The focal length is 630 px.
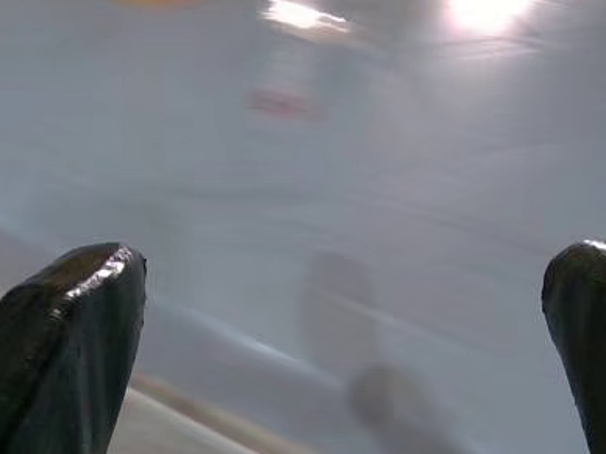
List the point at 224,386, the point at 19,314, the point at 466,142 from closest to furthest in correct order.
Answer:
the point at 19,314 < the point at 224,386 < the point at 466,142

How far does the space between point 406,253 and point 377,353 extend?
0.052 meters

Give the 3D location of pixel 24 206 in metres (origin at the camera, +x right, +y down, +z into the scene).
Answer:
(-0.113, -0.008, 0.254)

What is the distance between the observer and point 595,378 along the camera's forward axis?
0.289 ft

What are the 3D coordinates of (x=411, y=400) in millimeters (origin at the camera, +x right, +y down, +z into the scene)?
(32, 52, 189)

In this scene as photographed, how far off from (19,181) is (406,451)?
0.192m

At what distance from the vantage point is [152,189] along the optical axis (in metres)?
0.264

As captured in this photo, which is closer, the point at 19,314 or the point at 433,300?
the point at 19,314

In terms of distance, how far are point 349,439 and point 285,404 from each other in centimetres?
2.3

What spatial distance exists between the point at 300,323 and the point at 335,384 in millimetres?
24

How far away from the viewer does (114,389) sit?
0.295 ft

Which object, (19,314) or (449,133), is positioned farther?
(449,133)

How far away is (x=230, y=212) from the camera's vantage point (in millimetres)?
254

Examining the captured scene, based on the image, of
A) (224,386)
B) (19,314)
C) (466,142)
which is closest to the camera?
(19,314)

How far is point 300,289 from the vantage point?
0.723 feet

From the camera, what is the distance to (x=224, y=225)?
0.809ft

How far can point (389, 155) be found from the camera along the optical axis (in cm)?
29.8

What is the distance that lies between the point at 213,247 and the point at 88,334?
159 mm

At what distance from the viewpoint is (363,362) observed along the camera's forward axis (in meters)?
0.197

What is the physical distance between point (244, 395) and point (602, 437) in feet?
0.455

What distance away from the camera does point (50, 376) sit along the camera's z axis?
0.066m

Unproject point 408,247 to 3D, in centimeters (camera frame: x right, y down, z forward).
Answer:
(4.0, 0.8, 24.3)

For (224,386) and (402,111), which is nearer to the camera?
(224,386)
